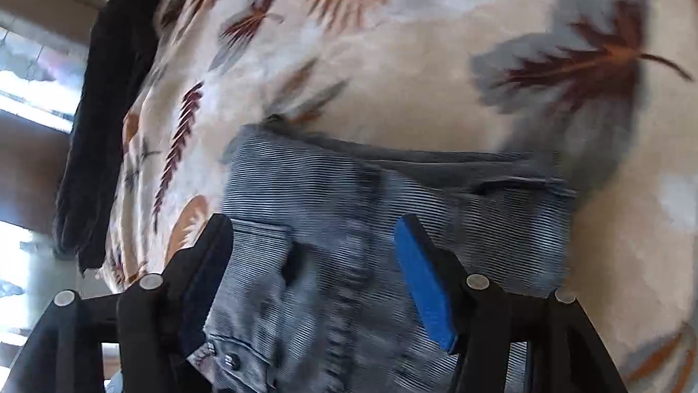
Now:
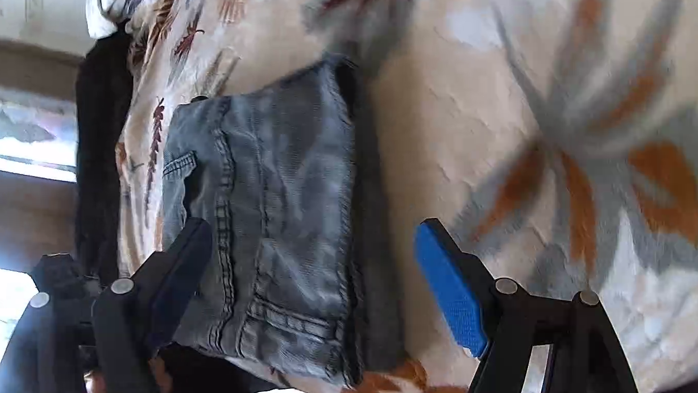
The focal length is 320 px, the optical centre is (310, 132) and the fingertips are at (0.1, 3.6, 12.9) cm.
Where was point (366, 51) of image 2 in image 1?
[568, 169]
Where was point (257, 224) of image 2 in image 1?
[390, 357]
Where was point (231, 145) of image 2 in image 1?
[374, 252]
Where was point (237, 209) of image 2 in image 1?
[363, 337]
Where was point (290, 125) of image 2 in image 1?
[479, 250]
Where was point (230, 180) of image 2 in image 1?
[358, 296]
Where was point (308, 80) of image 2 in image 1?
[521, 201]
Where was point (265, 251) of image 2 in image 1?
[399, 390]
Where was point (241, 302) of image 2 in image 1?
out of view
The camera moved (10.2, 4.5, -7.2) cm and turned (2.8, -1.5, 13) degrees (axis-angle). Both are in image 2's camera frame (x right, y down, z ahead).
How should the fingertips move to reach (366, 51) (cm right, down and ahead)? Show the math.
Match in image 1: (568, 169)
Lens distortion: too large to triangulate
Depth by eye ~ 19.0 cm
Right of the camera ~ 3.4 cm
Down from the camera ~ -5.0 cm
Offset = (right, down, depth) - fingertips = (3.4, -5.0, 19.0) - (0.1, 3.6, 12.9) = (3.3, -8.6, 6.1) cm
If I closed now, would that point be between the fingertips? no
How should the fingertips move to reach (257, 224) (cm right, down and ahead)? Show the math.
Match in image 1: (390, 357)
Lens distortion: too large to triangulate
Depth by eye ~ 18.3 cm
Right of the camera ~ -3.1 cm
Down from the camera ~ 5.4 cm
Offset = (right, down, depth) - fingertips = (-3.1, 5.4, 18.3) - (0.1, 3.6, 12.9) = (-3.2, 1.8, 5.4) cm
If I closed now, would that point be between the fingertips? no
